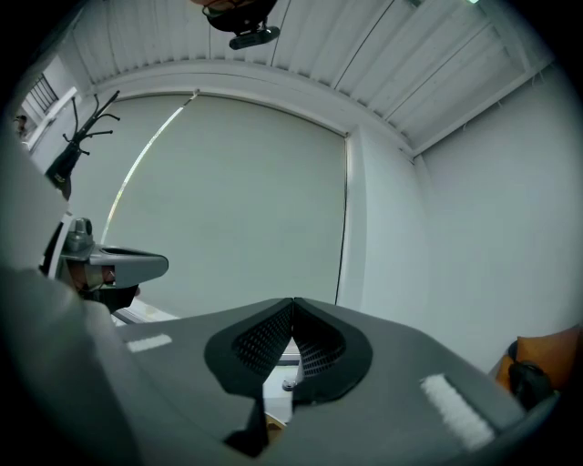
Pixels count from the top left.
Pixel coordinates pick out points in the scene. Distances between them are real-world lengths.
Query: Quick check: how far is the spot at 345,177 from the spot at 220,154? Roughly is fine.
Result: 1007 mm.
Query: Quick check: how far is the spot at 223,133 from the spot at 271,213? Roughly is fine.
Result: 785 mm.
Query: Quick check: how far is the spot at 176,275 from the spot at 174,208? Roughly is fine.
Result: 397 mm.
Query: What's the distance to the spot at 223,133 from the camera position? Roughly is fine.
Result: 883 mm.
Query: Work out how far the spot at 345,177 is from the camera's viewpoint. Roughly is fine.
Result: 1100 mm.
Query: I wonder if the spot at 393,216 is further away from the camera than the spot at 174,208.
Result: Yes.
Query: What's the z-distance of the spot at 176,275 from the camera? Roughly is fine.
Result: 610 mm.
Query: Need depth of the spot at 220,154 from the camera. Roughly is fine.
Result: 840 mm.
